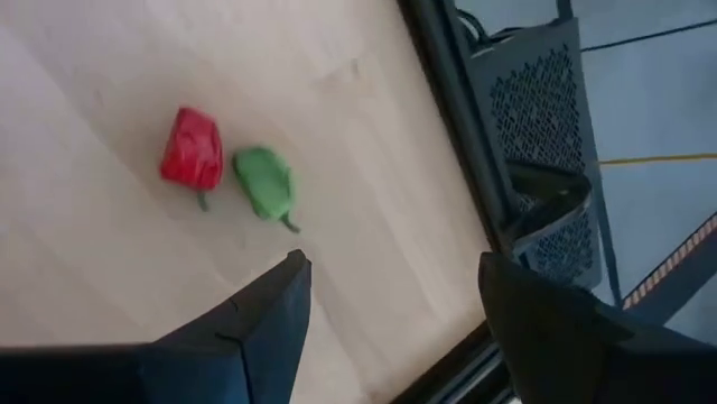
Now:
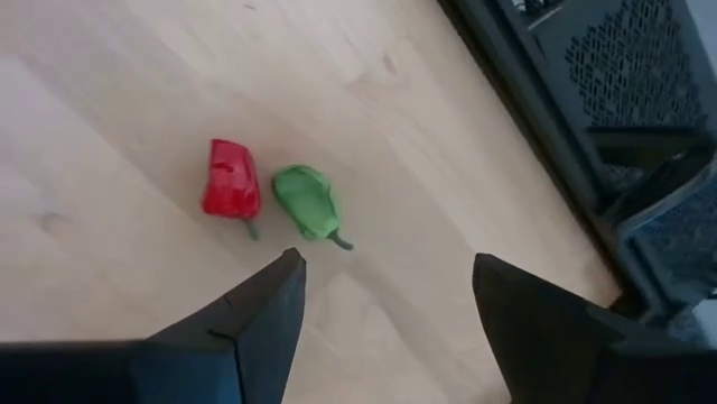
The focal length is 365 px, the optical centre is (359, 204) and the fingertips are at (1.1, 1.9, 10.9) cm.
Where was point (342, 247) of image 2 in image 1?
[289, 229]
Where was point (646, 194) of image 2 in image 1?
[539, 219]
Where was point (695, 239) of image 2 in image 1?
[562, 264]
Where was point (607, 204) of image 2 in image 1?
[510, 222]
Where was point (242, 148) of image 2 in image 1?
[211, 121]
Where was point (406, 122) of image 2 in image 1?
[362, 125]
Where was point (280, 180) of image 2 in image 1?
[242, 158]
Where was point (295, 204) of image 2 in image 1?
[254, 184]
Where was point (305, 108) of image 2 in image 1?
[275, 94]
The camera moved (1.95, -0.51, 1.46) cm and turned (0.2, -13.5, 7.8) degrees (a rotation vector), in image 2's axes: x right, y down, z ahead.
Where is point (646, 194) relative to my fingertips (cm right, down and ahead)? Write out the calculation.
Same point in image 1: (539, 219)
Lens distortion: small, but the shift is too small to rely on once the turn is undone
Depth by eye ≈ 19.3 cm
Right of the camera ≈ 15.4 cm
Down from the camera ≈ -0.5 cm
From the fingertips = (right, down, depth) − fingertips = (15.4, -0.5, 19.3) − (1.1, 1.9, 10.9) = (14.3, -2.4, 8.4) cm
Between the fingers? no
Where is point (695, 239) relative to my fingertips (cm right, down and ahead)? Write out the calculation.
Same point in image 1: (562, 264)
Lens distortion: small, but the shift is too small to rely on once the turn is undone
Depth by eye ≈ 22.8 cm
Right of the camera ≈ 21.2 cm
Down from the camera ≈ 2.2 cm
From the fingertips = (right, down, depth) − fingertips = (21.2, 2.2, 22.8) − (1.1, 1.9, 10.9) = (20.1, 0.3, 11.9) cm
Between the fingers? no
